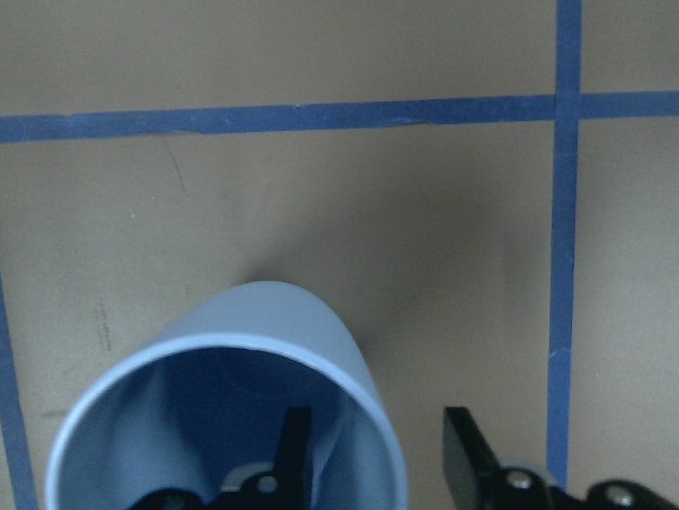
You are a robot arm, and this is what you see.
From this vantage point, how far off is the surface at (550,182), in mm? Looks like 203 mm.
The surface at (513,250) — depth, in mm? I'd say 207 mm.
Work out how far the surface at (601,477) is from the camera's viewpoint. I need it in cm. Maybe 22.6 cm.
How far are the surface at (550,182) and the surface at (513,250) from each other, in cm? Around 3.1 cm.
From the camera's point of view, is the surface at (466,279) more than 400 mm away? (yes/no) No.
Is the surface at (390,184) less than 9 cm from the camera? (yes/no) No.
